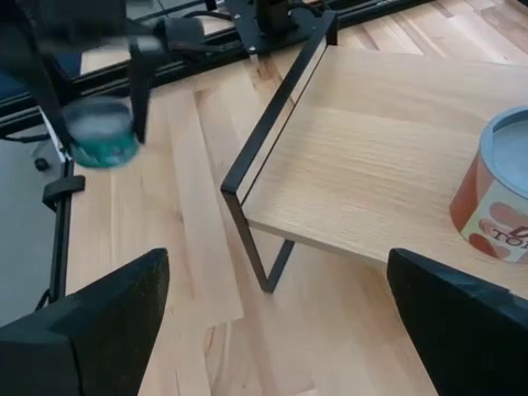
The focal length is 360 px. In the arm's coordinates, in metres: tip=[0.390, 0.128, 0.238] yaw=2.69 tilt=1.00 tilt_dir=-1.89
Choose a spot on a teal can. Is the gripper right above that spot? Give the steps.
Teal can: pixel (105, 139)
Spot straight below the gripper: (321, 386)
Error right in the picture ≈ -0.152 m
Error up in the picture ≈ 0.166 m
Picture right, in the arm's axes = (cos(yaw), sin(yaw)) = (cos(2.69), sin(2.69)) = (-0.900, 0.436)
Picture up, in the arm's axes = (-sin(yaw), cos(yaw)) = (-0.436, -0.900)
Move = error right × picture right + error up × picture up = -0.152 × (-0.900, 0.436) + 0.166 × (-0.436, -0.900) = (0.064, -0.216) m
New position = tip + move = (0.390, 0.128) + (0.064, -0.216) = (0.454, -0.088) m
Distance to move = √(0.064² + (-0.216)²) = 0.225 m
Lined up (within 0.02 m)? 0.225 ≥ 0.02, so no
